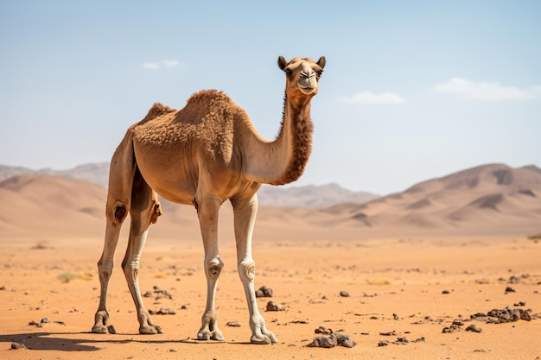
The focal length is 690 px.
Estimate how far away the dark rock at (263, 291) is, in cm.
1569.5
